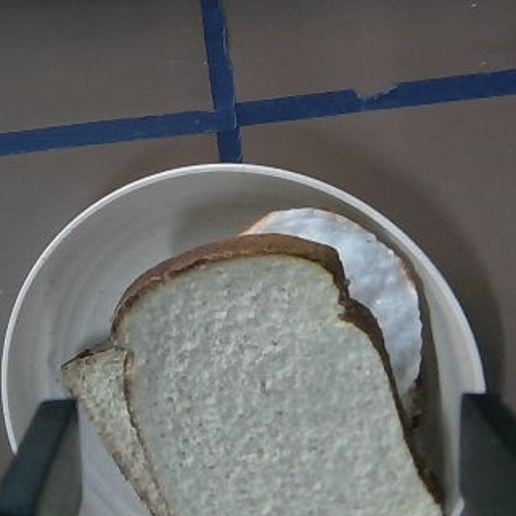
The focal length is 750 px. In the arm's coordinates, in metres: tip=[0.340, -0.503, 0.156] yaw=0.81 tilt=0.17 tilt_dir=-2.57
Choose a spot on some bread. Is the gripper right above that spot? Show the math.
Bread: at (266, 404)
Going straight down, the gripper lands at: (297, 304)
Gap right in the image ~ -0.013 m
Gap up in the image ~ -0.040 m
Image right, in the arm's axes = (cos(yaw), sin(yaw)) = (cos(0.81), sin(0.81)) = (0.689, 0.724)
Image up, in the arm's axes = (-sin(yaw), cos(yaw)) = (-0.724, 0.689)
Move = gap right * image right + gap up * image up = -0.013 * (0.689, 0.724) + (-0.040) * (-0.724, 0.689) = (0.020, -0.037) m
New position = tip + move = (0.340, -0.503) + (0.020, -0.037) = (0.360, -0.540) m
Distance to move = sqrt(0.020**2 + (-0.037)**2) = 0.042 m
Lined up (within 0.02 m)? 0.042 >= 0.02, so no
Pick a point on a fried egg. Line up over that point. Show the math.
Fried egg: at (370, 266)
Going straight down, the gripper lands at: (297, 304)
Gap right in the image ~ 0.026 m
Gap up in the image ~ 0.006 m
Image right, in the arm's axes = (cos(yaw), sin(yaw)) = (cos(0.81), sin(0.81)) = (0.689, 0.724)
Image up, in the arm's axes = (-sin(yaw), cos(yaw)) = (-0.724, 0.689)
Move = gap right * image right + gap up * image up = 0.026 * (0.689, 0.724) + 0.006 * (-0.724, 0.689) = (0.014, 0.023) m
New position = tip + move = (0.340, -0.503) + (0.014, 0.023) = (0.354, -0.480) m
Distance to move = sqrt(0.014**2 + 0.023**2) = 0.027 m
Lined up already (within 0.02 m)? 0.027 >= 0.02, so no
